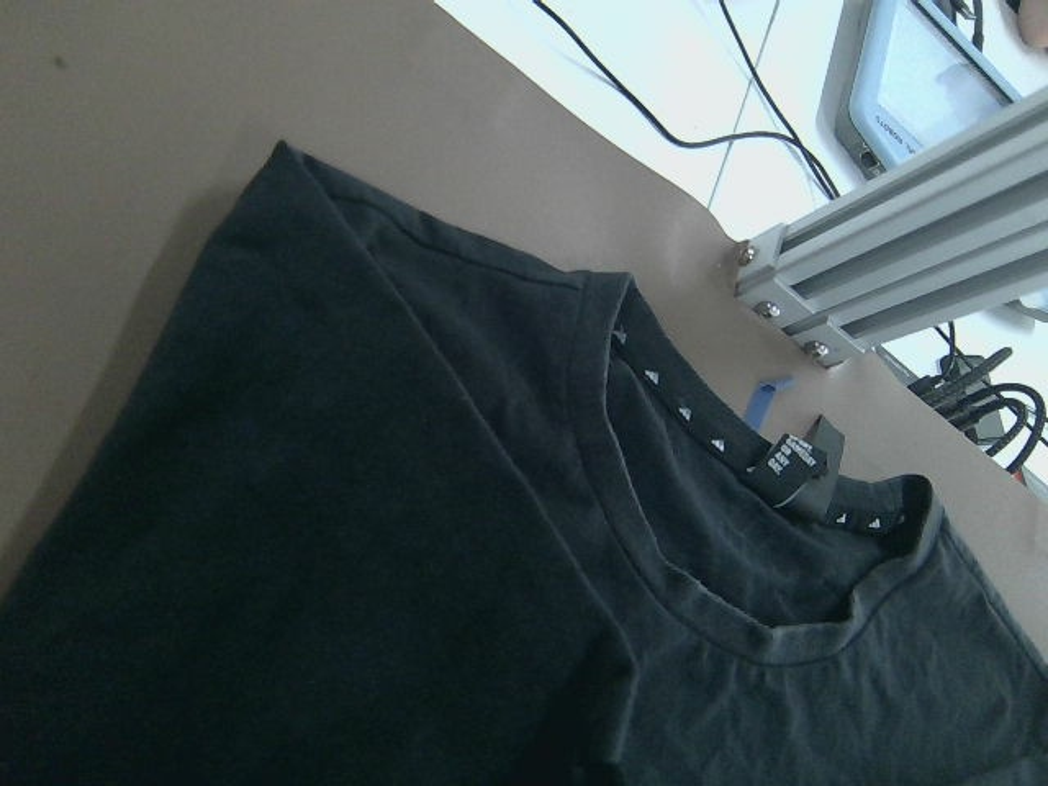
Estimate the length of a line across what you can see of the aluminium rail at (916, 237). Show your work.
Real size ≈ 6.4 cm
Opposite edges: (883, 175), (958, 317)
Size in the image = √((958 - 883)² + (317 - 175)²) = 161 px
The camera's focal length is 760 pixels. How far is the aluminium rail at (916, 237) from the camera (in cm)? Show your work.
Distance from the camera = focal length × real size / size in the image = 760 × 6.4 / 161 = 30.2 cm
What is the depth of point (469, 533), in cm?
23.8
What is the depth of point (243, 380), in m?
0.216
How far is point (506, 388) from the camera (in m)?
0.264
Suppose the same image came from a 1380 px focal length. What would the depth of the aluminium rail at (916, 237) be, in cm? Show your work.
Distance from the camera = focal length × real size / size in the image = 1380 × 6.4 / 161 = 54.9 cm
